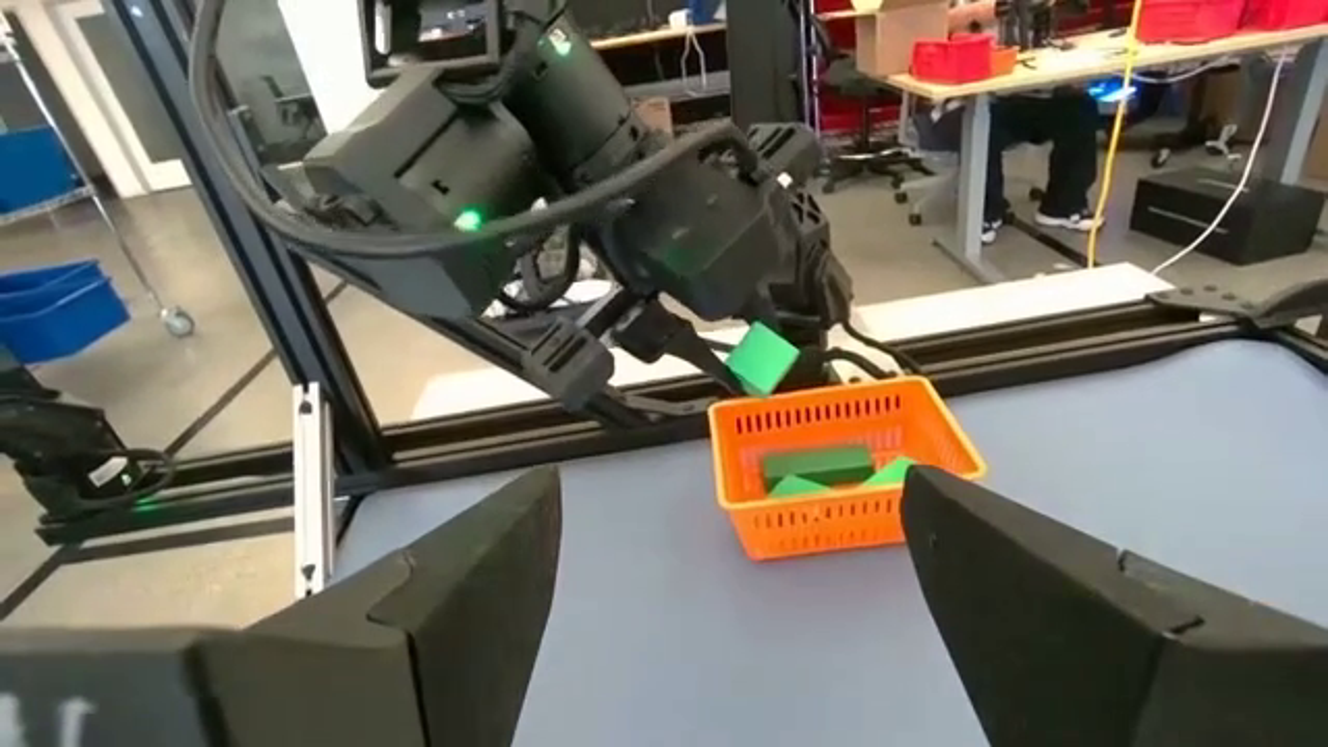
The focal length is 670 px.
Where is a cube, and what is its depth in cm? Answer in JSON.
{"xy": [766, 357], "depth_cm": 36.3}
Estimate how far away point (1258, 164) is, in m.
2.559
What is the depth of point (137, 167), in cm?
399.2
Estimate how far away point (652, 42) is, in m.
3.559
